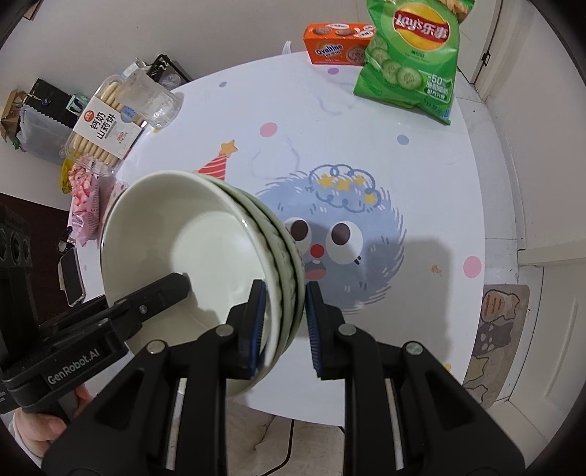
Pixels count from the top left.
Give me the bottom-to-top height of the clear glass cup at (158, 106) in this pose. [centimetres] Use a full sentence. As it sits, the clear glass cup at (158, 106) is 11.4 cm tall.
